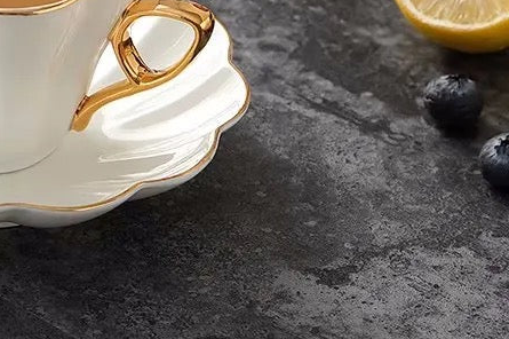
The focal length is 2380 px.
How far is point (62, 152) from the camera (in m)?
0.672
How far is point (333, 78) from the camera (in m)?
0.719
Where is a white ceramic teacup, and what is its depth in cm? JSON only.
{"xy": [1, 49], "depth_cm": 63.2}
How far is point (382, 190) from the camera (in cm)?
67.4
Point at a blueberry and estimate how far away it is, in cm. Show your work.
Position in the image: (453, 102)
Opposite edges: (428, 83), (476, 121)
Size in the image = √((476 − 428)² + (121 − 83)²) = 61 px
Physical size ≈ 1.8 cm
Distance = focal length × physical size / size in the image = 2380 × 1.8 / 61 = 70.2 cm
